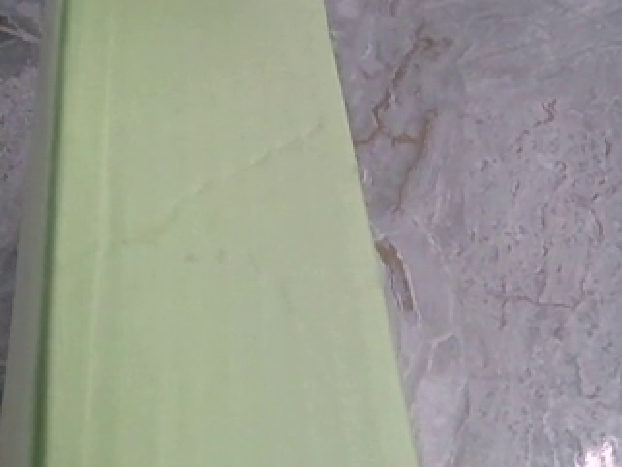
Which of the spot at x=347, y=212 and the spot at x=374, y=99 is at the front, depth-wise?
The spot at x=347, y=212

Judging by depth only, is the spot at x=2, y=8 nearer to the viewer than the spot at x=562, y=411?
No

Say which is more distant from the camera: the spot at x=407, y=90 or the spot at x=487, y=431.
The spot at x=407, y=90

